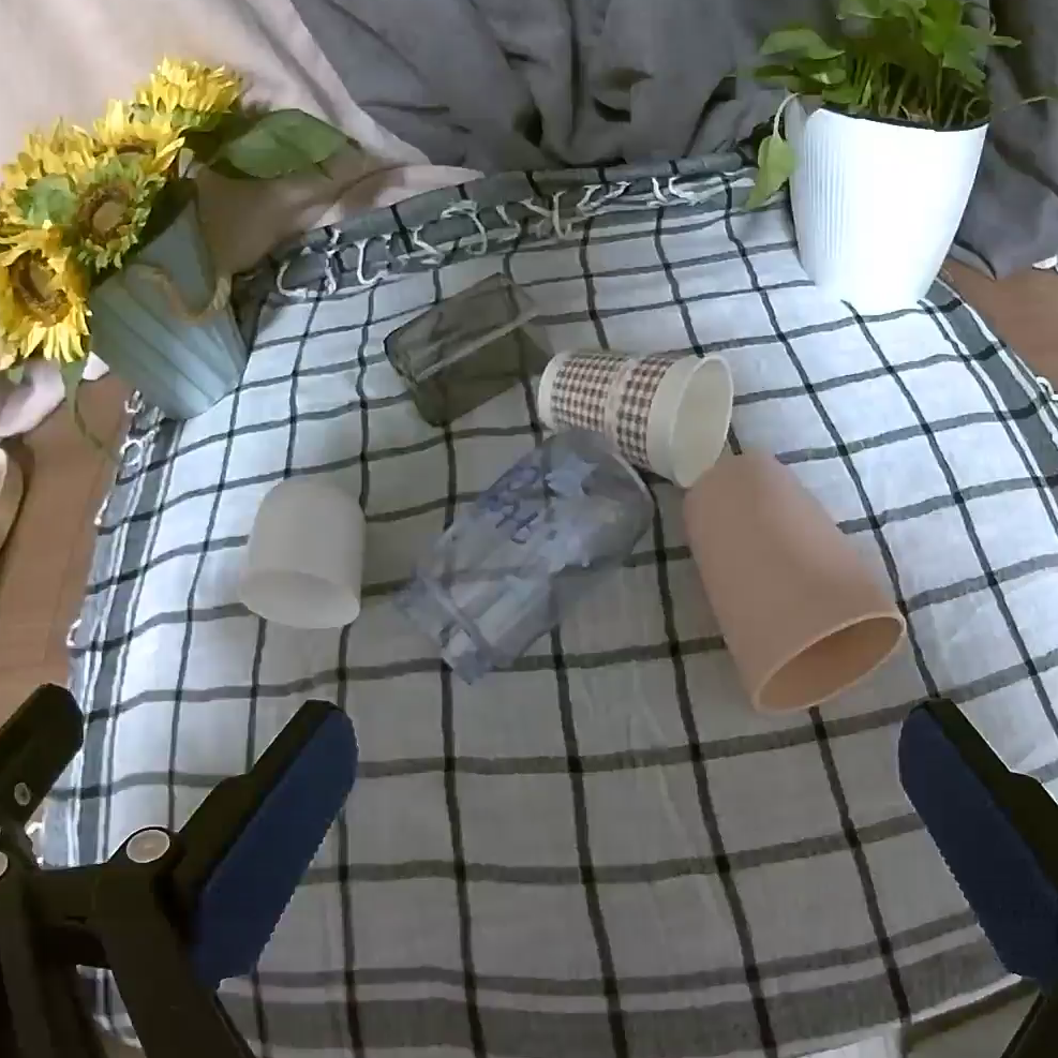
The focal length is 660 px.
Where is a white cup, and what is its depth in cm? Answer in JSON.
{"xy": [309, 530], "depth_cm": 30.9}
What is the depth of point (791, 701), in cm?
28.1
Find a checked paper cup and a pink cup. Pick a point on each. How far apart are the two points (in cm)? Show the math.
Checked paper cup: pixel (660, 410), depth ~ 32.5 cm
Pink cup: pixel (804, 612), depth ~ 24.7 cm
Gap in the image plane ~ 10.3 cm
Depth gap = 32.5 - 24.7 = 7.8 cm
Distance = sqrt(gap in the image plane**2 + depth gap**2) = sqrt(10.3**2 + 7.8**2) = 12.9 cm
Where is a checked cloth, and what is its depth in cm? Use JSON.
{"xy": [583, 868], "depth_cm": 25.9}
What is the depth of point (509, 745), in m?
0.30
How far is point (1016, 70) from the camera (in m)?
0.34
